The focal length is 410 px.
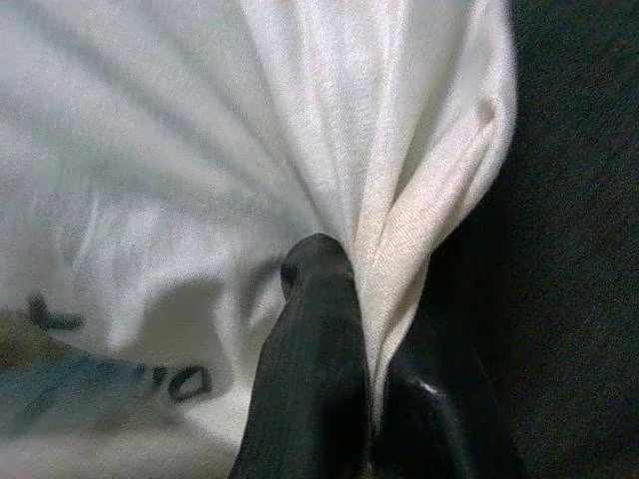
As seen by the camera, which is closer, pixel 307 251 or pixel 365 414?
pixel 365 414

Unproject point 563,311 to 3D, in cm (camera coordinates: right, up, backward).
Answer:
(6.3, -2.0, -10.6)

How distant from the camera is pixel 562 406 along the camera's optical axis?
4.42 inches

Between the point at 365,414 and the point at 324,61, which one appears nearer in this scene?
the point at 365,414

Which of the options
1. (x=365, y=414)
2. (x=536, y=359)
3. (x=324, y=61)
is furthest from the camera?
(x=536, y=359)

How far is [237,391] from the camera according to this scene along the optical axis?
10.6cm

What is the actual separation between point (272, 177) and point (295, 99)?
0.02m

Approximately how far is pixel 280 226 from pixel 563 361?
3.29 inches

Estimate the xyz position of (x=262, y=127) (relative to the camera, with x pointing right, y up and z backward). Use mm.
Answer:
(-13, 24, -90)

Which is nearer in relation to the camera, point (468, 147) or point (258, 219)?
point (468, 147)

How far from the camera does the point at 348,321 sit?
0.06 m

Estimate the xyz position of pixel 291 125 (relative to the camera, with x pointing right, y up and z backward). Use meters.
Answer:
(-0.006, 0.023, -0.084)

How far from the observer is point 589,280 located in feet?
0.34

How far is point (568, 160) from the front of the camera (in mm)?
97

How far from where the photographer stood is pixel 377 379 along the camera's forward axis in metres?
0.06

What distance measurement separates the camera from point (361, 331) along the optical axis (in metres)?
0.06

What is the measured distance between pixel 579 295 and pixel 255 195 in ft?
0.28

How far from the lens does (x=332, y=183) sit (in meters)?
0.08

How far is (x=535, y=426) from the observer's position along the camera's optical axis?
0.382 ft

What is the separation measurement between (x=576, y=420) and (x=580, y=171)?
69mm

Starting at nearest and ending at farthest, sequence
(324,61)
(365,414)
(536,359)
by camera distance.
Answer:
1. (365,414)
2. (324,61)
3. (536,359)

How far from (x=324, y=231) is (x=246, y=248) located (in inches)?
0.81

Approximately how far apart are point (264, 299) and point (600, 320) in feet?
0.28
